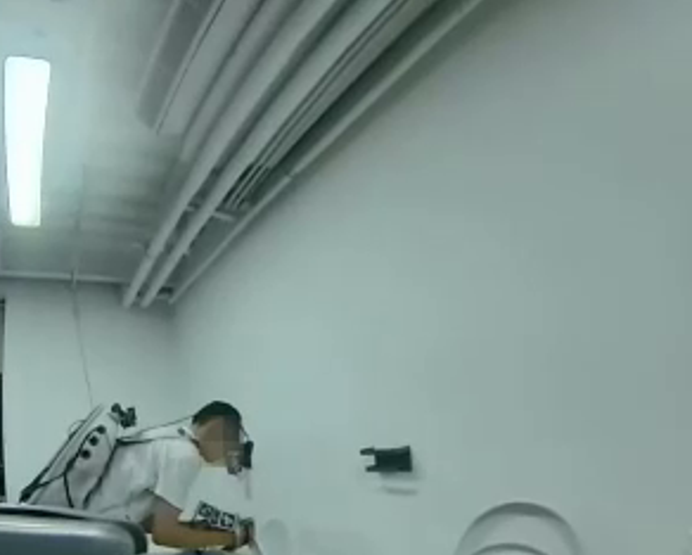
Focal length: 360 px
Is the spot at pixel x=396, y=281 out past 2 m from the camera?
No.

Along the viewing direction, how far away is the seat near x=515, y=513? Give it in m. No need to be exact.
About 0.8 m from the camera.

What's the camera's distance to the spot at pixel x=472, y=349? Give it in m. No need to be exact.
Its depth is about 1.2 m.

i need the depth for the spot at pixel x=491, y=86
Give it in m. No need to be exact.
Estimated at 1.3 m.

depth of the spot at pixel x=335, y=432
Give it in m. No need to be exact.
Somewhere near 1.5 m.

Need the farther of the spot at pixel x=264, y=48 and the spot at pixel x=55, y=181 from the camera.
That would be the spot at pixel x=55, y=181.

